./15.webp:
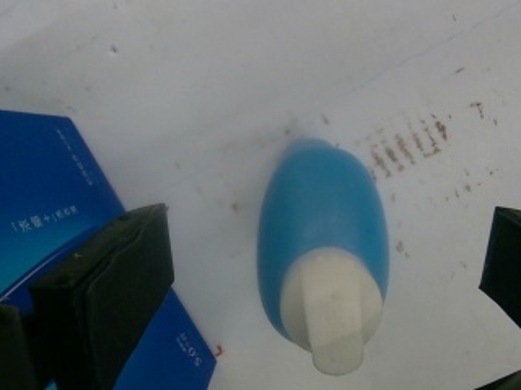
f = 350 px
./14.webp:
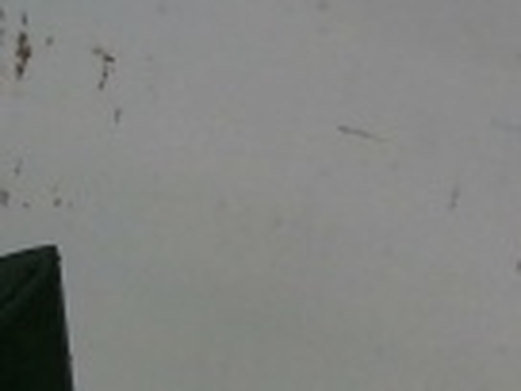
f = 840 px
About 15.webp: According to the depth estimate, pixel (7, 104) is 12 inches from the camera.
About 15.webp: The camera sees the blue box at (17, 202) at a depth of 8 inches.
